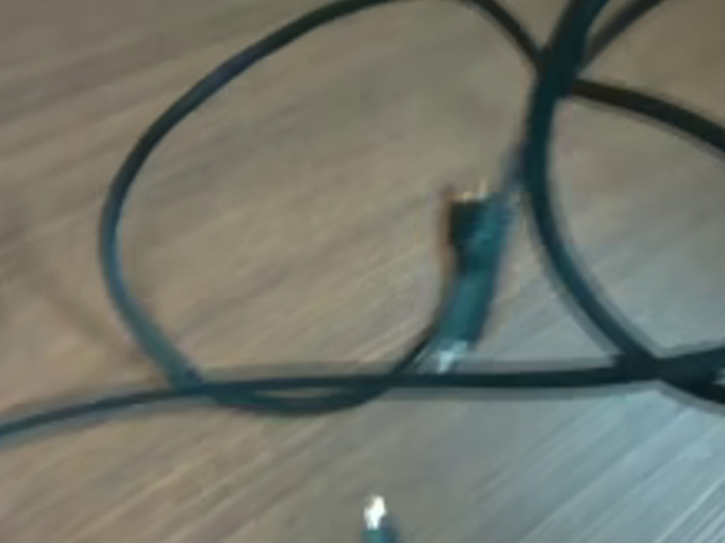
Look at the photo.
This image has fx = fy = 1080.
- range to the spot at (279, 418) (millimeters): 410
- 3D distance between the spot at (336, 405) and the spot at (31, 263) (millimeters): 116
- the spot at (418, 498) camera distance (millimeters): 411
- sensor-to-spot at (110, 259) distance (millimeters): 417
